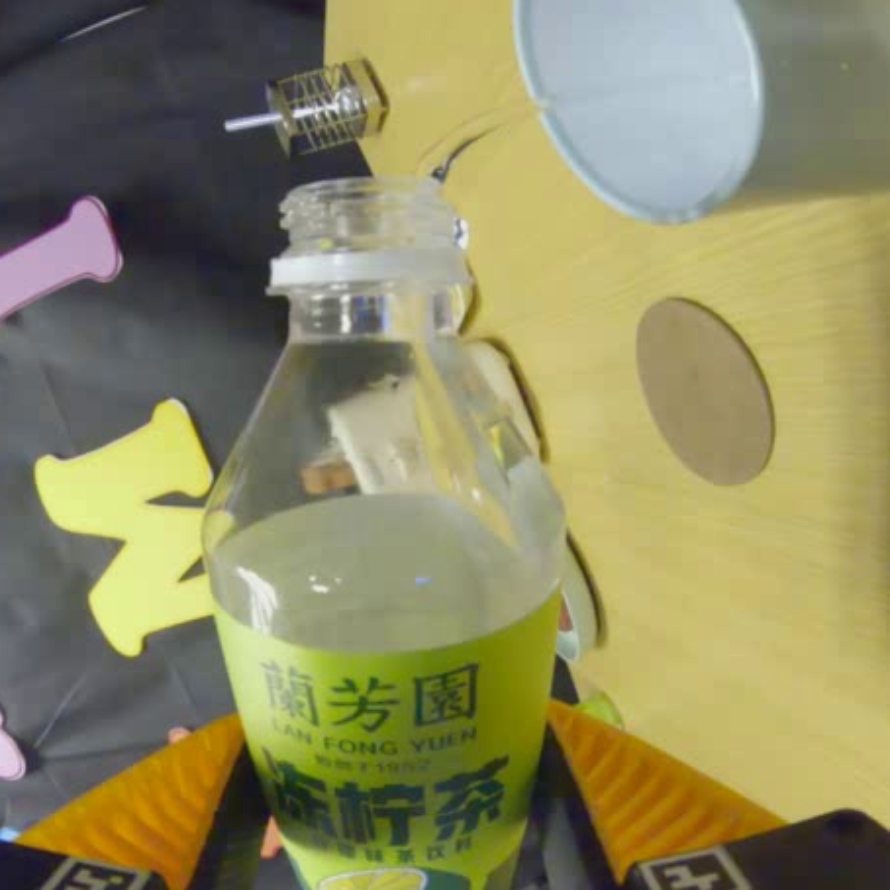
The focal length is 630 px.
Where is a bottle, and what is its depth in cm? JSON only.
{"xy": [379, 522], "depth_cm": 8.5}
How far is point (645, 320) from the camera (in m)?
0.322
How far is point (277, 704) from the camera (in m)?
0.087
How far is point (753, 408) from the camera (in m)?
0.252
